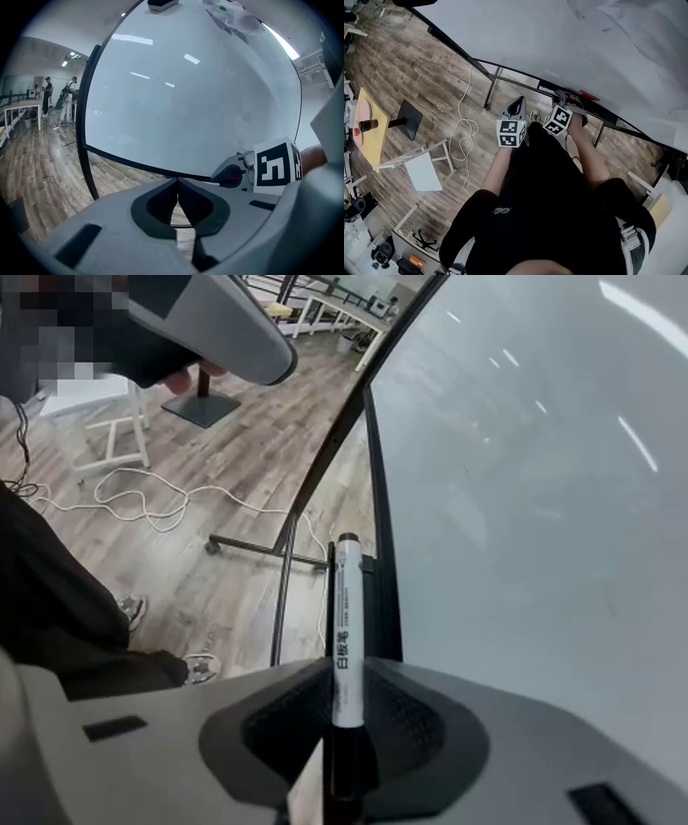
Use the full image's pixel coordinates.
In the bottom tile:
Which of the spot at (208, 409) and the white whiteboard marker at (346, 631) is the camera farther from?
The spot at (208, 409)
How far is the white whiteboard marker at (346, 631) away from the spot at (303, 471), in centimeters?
137.1 centimeters
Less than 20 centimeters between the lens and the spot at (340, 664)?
Yep
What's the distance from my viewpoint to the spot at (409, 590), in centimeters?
13.2 centimeters
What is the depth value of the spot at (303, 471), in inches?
52.9 inches
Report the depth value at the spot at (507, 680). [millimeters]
65 millimeters
